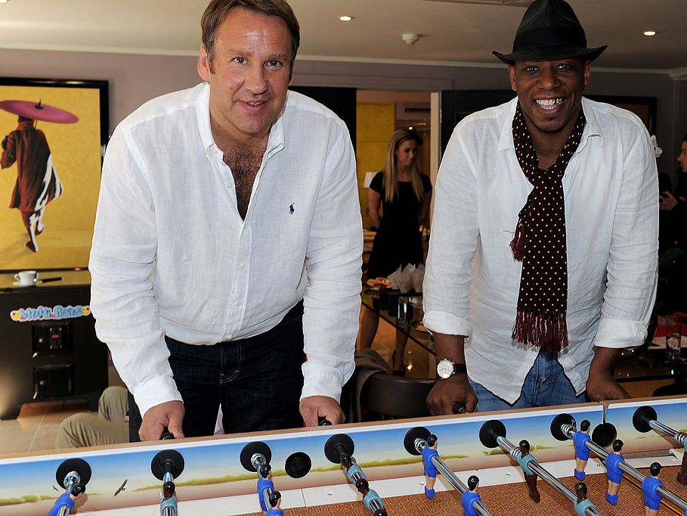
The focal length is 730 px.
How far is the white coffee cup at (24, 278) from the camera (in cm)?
463.7
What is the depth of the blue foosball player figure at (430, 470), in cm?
125.1
